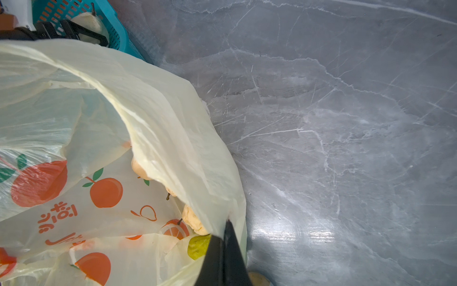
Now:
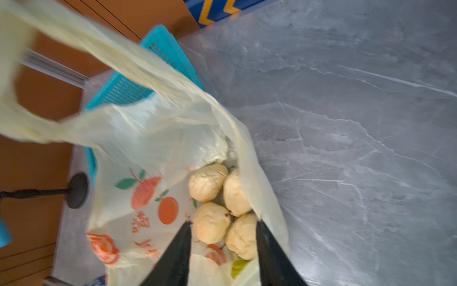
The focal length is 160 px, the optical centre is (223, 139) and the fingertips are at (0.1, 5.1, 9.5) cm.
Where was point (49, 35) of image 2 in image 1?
out of view
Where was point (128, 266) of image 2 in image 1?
[31, 273]
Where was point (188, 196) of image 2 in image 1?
[134, 174]
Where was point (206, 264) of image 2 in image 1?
[164, 241]
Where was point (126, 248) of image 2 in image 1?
[30, 252]
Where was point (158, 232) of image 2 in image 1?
[94, 217]
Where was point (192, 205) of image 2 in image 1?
[142, 183]
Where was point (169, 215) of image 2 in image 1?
[109, 198]
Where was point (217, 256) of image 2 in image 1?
[179, 230]
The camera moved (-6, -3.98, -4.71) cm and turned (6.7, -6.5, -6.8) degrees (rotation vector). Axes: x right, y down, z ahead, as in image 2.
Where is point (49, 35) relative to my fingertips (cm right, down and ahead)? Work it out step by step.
In image 1: out of view, so can't triangulate
Depth ≈ 10.0 cm
Right of the camera ≈ -10.9 cm
Down from the camera ≈ -6.1 cm
Offset = (right, down, depth) - fingertips = (-10.9, -6.1, 10.0) - (0.1, 5.1, 9.5) = (-11.0, -11.2, 0.5) cm
Would closing now pinch that exact spot? no
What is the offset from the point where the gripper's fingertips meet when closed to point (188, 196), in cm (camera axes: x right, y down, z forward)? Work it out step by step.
In image 1: (134, 174)
Lens distortion: small
Corrected for the turn = (134, 174) rotated by (-6.7, 6.5, 6.8) degrees = (150, 182)
Disparity in x = 150 - 188 = -38 px
Pixels from centre = 150 - 223 = -73 px
Depth = (focal length × move right - pixels from centre × move ahead) / disparity = (160 × (-6) - (-73) × (-4.71)) / (-38) = (-960 - 343.83) / (-38) = -1303.83 / (-38) = 34.3 cm
Right of the camera ≈ -7.6 cm
Down from the camera ≈ 11.2 cm
Offset = (right, down, depth) - fingertips = (-7.6, 11.2, 34.3) - (0.1, 5.1, 9.5) = (-7.7, 6.1, 24.8) cm
Would closing now pinch that exact spot? no
